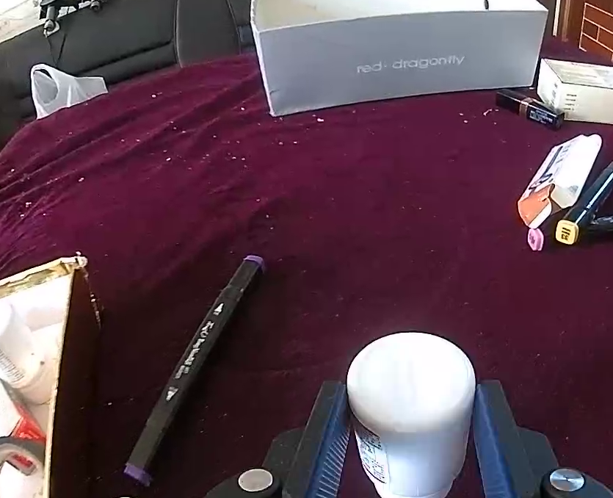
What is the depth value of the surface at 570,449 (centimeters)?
Around 15.7 cm.
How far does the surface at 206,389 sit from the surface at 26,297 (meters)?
Around 0.144 m.
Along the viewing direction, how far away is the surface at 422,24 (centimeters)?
Around 36.6 cm.
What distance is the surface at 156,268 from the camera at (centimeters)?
Around 29.5 cm.
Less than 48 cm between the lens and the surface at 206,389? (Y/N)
Y.
